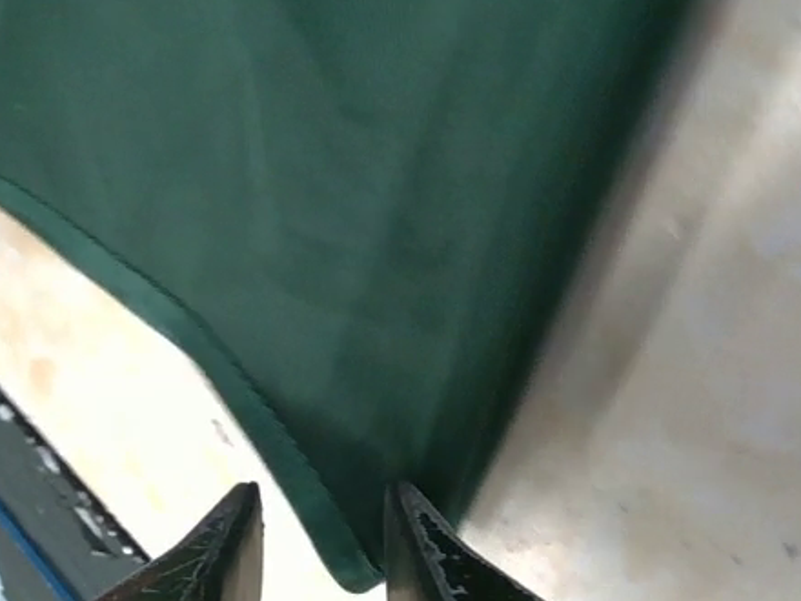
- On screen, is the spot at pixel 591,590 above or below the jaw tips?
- The spot at pixel 591,590 appears below the jaw tips in the picture.
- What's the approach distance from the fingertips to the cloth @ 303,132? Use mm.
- The cloth @ 303,132: 63 mm.
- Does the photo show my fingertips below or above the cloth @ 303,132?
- The fingertips appear below the cloth @ 303,132 in the photo.
